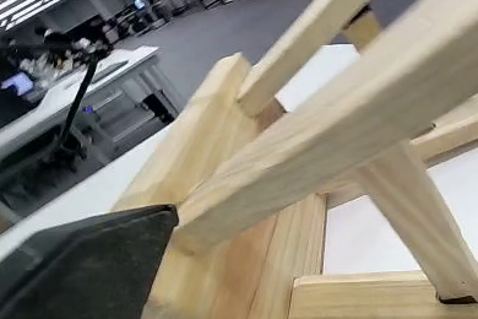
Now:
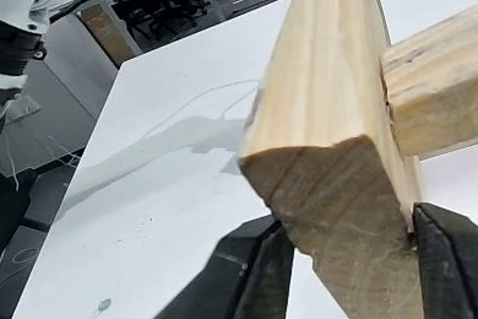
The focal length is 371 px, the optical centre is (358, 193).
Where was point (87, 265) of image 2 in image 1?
out of view
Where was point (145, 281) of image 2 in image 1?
out of view
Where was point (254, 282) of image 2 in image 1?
on the gripper
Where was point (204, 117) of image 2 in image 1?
hidden
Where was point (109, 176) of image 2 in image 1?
out of view
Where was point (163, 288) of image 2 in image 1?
out of view
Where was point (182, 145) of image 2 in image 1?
out of view
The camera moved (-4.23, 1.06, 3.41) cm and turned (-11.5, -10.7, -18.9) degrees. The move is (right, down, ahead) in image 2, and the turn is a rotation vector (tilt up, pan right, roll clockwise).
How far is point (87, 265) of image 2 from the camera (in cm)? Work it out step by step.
In image 1: out of view, so can't triangulate
Depth ≈ 30.6 cm
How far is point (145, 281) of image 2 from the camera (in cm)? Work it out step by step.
In image 1: out of view, so can't triangulate
Depth ≈ 27.5 cm
